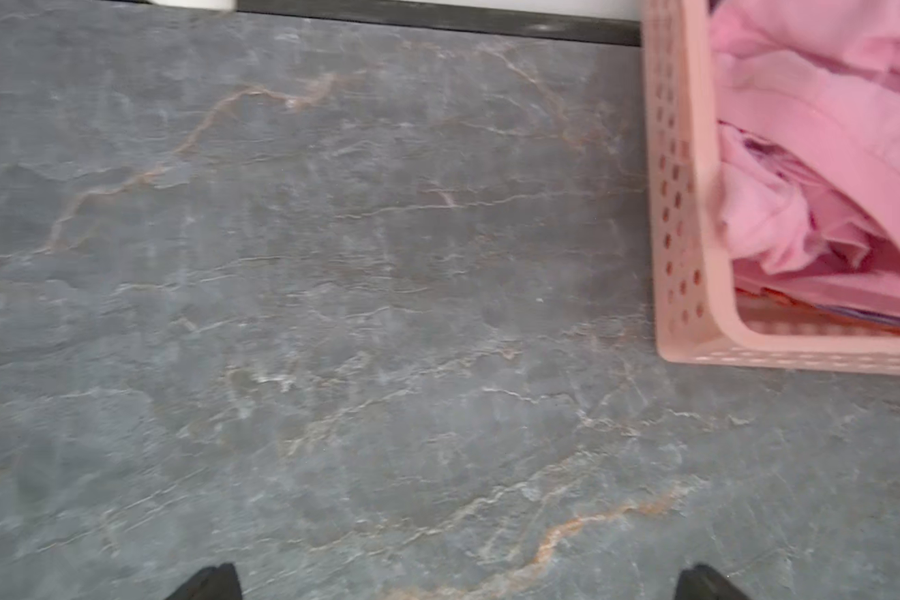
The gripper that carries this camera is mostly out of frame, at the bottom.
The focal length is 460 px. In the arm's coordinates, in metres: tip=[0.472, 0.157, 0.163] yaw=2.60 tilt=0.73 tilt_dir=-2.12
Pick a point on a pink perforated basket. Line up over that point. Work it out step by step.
Pink perforated basket: at (713, 325)
Going straight down, the gripper lands at: (457, 513)
Gap right in the picture: about 0.107 m
Gap up in the picture: about 0.077 m
Picture right, in the arm's axes = (cos(yaw), sin(yaw)) = (cos(2.60), sin(2.60)) = (-0.857, 0.516)
Picture up, in the arm's axes = (-sin(yaw), cos(yaw)) = (-0.516, -0.857)
Move = gap right * picture right + gap up * picture up = 0.107 * (-0.857, 0.516) + 0.077 * (-0.516, -0.857) = (-0.131, -0.011) m
Goal = tip + move = (0.472, 0.157) + (-0.131, -0.011) = (0.341, 0.146) m
Distance to move = sqrt((-0.131)^2 + (-0.011)^2) = 0.131 m
Already lined up (within 0.02 m)? 0.131 >= 0.02, so no
